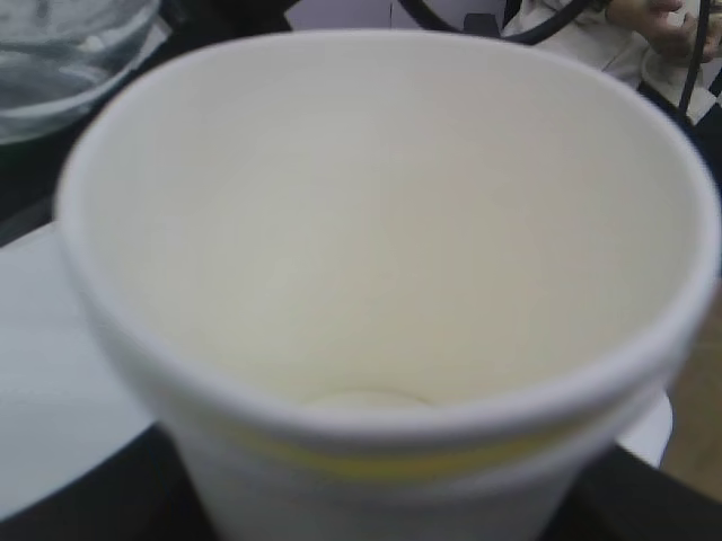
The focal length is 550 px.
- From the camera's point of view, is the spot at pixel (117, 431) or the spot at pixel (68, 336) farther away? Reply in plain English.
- The spot at pixel (68, 336) sits farther back.
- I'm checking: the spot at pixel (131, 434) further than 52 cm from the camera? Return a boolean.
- False
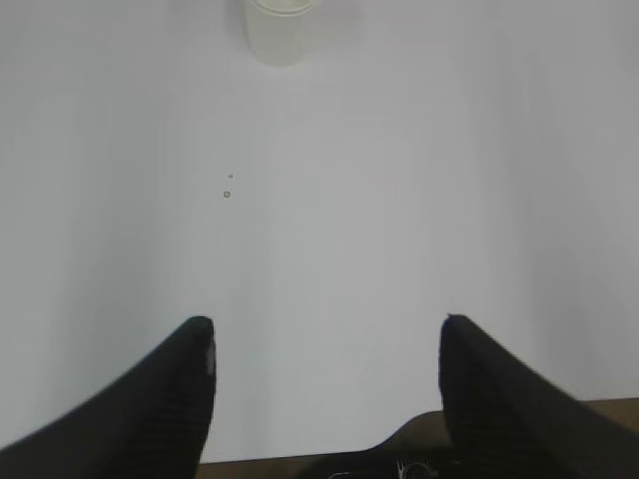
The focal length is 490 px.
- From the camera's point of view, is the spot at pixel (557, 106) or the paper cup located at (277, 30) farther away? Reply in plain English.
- The spot at pixel (557, 106) sits farther back.
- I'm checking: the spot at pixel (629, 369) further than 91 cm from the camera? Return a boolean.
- False
